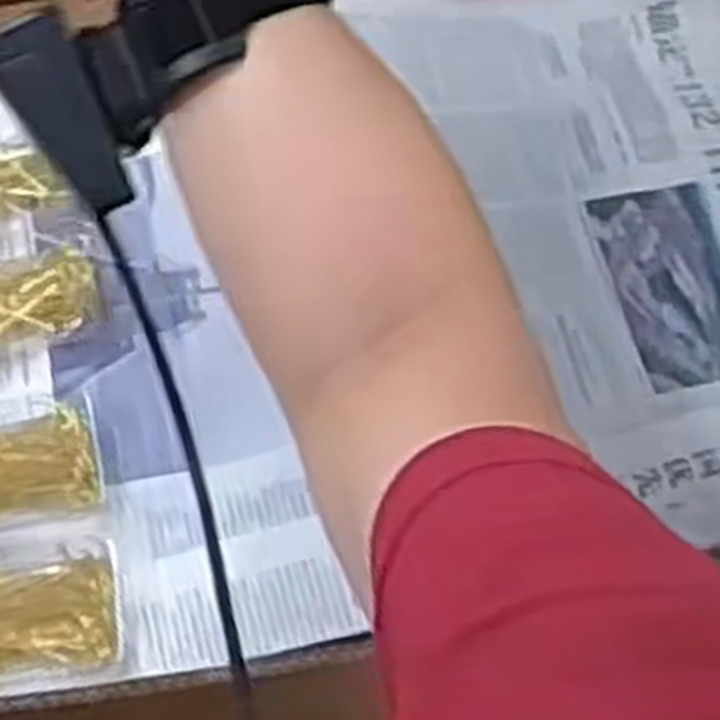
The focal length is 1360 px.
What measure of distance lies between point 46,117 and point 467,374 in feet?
0.555

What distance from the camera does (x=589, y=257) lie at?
2.288 feet

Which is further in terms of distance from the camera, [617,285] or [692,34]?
[692,34]

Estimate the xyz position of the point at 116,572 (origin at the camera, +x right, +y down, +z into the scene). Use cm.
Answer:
(-10.9, 9.5, 60.5)

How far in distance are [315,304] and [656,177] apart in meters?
0.350

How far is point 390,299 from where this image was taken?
419mm

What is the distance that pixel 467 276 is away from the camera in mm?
430

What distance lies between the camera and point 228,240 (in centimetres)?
44.8

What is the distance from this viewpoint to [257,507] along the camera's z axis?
2.004ft

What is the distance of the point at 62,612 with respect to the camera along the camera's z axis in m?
0.589

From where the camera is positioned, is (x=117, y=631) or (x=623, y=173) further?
(x=623, y=173)

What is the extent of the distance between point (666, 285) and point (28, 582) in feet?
1.135

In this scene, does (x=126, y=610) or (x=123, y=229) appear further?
(x=123, y=229)

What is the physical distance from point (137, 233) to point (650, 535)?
0.401 m

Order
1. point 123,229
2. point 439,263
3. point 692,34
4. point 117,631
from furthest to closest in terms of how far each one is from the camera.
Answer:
point 692,34, point 123,229, point 117,631, point 439,263

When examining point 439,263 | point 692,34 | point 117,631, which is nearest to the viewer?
point 439,263

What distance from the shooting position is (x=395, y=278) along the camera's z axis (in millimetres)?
422

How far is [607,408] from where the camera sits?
65.7 centimetres

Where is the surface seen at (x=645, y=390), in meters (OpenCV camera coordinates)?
(0.138, 0.015, 0.658)

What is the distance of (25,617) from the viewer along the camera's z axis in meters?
0.588

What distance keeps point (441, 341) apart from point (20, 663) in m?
0.269

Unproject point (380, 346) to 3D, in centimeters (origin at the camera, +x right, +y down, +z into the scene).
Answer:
(0.6, -0.4, 41.4)

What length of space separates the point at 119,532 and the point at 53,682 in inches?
3.14
